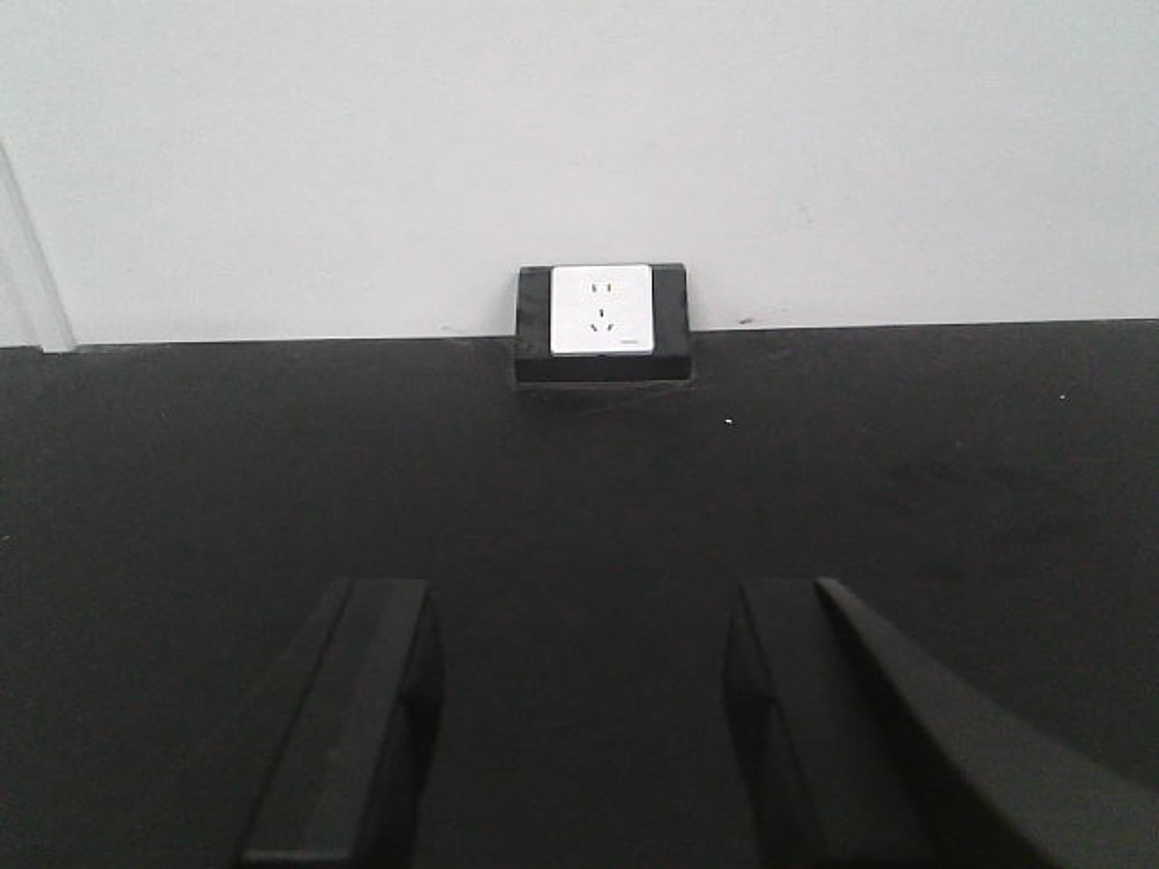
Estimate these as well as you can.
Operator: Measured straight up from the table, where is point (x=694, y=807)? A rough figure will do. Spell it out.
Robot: zero inches
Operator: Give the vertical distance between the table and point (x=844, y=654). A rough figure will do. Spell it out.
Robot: twelve inches
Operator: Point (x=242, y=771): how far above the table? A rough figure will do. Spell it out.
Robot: twelve inches
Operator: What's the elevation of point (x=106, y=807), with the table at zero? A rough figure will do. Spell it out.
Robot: zero inches
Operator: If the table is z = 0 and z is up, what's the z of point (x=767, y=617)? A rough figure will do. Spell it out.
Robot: twelve inches
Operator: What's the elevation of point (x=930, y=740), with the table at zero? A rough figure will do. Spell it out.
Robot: twelve inches
